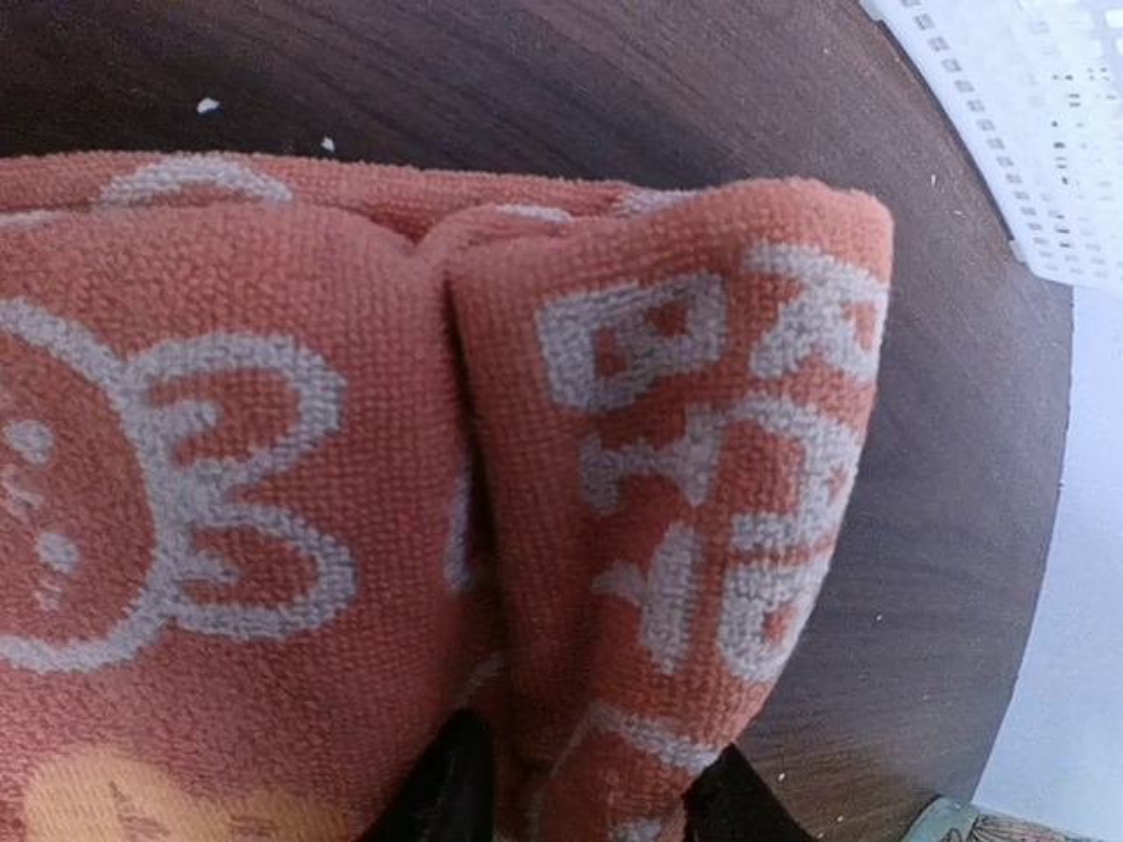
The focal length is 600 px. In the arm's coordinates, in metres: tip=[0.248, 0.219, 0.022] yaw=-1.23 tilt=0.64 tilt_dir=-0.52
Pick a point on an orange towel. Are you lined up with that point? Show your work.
Orange towel: at (376, 448)
Going straight down, the gripper lands at: (579, 736)
Offset right in the picture ≈ -0.032 m
Offset up in the picture ≈ 0.052 m
Picture right, in the arm's axes = (cos(yaw), sin(yaw)) = (cos(-1.23), sin(-1.23)) = (0.334, -0.942)
Picture up, in the arm's axes = (-sin(yaw), cos(yaw)) = (0.942, 0.334)
Move = offset right · picture right + offset up · picture up = -0.032 · (0.334, -0.942) + 0.052 · (0.942, 0.334) = (0.038, 0.048) m
Goal = tip + move = (0.248, 0.219) + (0.038, 0.048) = (0.286, 0.267) m
Length of the move = √(0.038² + 0.048²) = 0.061 m
Lined up (within 0.02 m)? 0.061 ≥ 0.02, so no
